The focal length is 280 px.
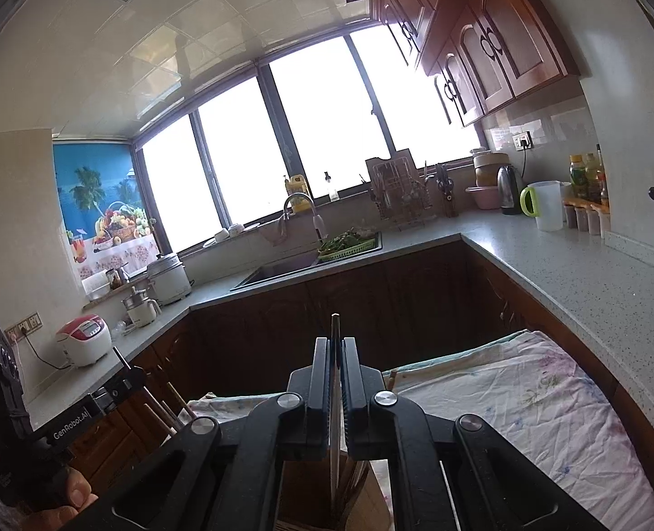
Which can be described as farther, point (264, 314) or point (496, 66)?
point (264, 314)

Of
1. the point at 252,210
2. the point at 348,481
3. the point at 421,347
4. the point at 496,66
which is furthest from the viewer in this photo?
the point at 252,210

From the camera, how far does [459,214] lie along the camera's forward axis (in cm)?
139.6

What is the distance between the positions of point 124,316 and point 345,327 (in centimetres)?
139.6

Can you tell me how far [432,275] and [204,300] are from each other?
3.813ft

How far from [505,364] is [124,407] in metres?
1.293

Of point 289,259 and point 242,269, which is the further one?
point 242,269

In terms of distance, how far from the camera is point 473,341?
1.137 meters

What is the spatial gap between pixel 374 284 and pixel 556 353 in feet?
2.896

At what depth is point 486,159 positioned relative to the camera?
1195mm

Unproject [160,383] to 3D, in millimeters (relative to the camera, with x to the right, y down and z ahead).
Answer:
(-785, 545, 1053)

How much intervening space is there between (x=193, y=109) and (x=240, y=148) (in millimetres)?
578

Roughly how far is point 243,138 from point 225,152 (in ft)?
0.591

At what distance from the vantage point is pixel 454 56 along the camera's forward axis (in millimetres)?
921

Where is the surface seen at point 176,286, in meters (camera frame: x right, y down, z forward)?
(-1.005, 0.137, 1.659)

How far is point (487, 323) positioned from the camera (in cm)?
91.0

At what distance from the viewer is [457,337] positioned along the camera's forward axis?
1.188 metres

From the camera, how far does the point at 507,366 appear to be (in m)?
0.369

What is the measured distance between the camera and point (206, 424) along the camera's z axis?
0.064 meters

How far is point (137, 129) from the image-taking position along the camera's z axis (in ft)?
6.087

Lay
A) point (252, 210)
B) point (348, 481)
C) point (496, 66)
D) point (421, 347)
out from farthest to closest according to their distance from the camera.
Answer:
1. point (252, 210)
2. point (421, 347)
3. point (496, 66)
4. point (348, 481)

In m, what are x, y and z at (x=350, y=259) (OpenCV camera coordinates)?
(0.103, -0.026, 1.203)
